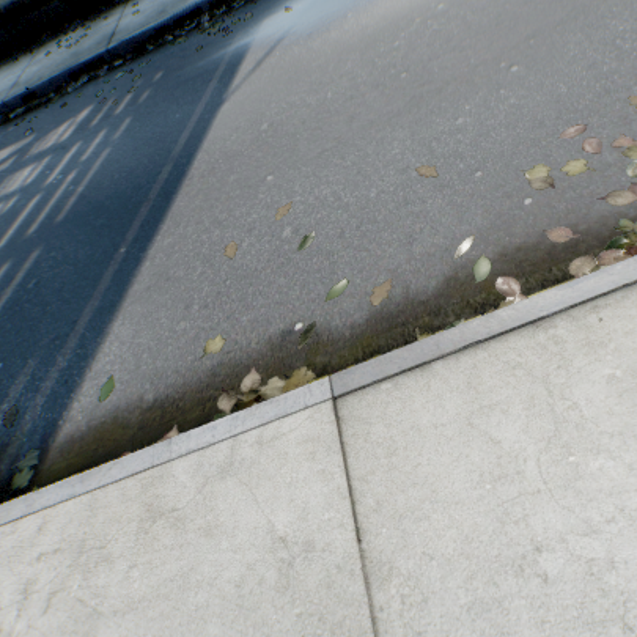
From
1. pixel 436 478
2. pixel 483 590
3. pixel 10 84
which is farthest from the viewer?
pixel 10 84

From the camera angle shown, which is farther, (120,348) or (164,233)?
(164,233)

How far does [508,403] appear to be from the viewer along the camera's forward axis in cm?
178

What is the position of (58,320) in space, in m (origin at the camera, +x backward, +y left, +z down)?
(-4.00, 1.88, 0.03)

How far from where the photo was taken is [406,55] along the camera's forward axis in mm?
4517

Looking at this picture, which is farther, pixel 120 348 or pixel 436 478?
pixel 120 348

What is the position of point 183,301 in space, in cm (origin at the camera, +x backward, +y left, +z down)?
(-348, 87, -10)

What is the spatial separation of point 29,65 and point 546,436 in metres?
11.0

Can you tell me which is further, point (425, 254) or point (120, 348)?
point (120, 348)

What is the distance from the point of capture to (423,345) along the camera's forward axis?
2.13 meters

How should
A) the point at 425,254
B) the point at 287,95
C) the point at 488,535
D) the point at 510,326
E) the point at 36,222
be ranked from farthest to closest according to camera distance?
the point at 36,222 > the point at 287,95 > the point at 425,254 > the point at 510,326 > the point at 488,535

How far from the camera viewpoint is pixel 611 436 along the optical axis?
5.06 feet

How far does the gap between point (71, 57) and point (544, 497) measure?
9.80 metres

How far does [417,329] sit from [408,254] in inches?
22.6

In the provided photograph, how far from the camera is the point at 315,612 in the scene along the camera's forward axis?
161 centimetres

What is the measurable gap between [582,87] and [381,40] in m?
2.38

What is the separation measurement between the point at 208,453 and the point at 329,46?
15.2 feet

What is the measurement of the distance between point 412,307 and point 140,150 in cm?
412

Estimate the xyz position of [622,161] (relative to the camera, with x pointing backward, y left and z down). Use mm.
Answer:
(-2609, -1653, -851)

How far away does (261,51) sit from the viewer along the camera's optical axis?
241 inches

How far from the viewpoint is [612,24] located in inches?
138

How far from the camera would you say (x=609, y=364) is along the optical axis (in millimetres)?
1704

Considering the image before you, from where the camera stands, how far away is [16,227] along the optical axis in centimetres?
557
